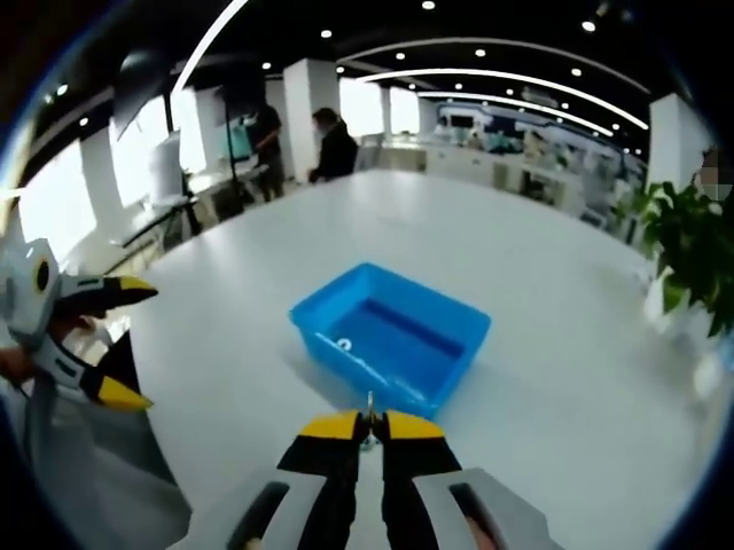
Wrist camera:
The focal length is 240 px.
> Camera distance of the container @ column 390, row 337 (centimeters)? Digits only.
27.8
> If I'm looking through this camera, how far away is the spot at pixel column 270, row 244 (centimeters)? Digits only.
49.1
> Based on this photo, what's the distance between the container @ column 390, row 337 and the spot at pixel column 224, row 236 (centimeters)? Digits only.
54.6
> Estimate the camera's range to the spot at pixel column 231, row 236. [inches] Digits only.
21.9
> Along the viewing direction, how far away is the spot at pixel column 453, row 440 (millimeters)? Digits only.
179
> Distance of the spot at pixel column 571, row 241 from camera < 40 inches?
yep
